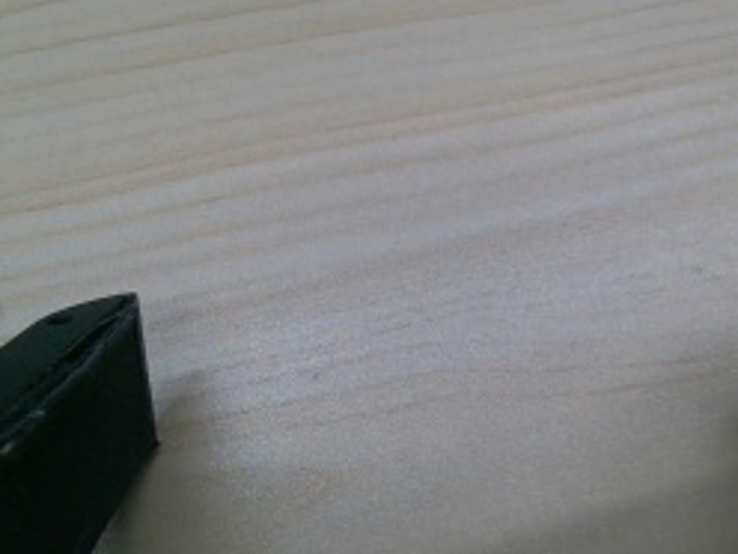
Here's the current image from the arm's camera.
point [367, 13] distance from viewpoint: 153 millimetres
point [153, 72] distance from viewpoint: 148 millimetres
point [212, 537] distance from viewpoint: 105 millimetres
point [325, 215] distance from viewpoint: 129 millimetres
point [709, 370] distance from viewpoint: 112 millimetres
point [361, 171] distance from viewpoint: 133 millimetres
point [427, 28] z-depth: 150 millimetres
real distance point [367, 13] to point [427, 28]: 15 millimetres
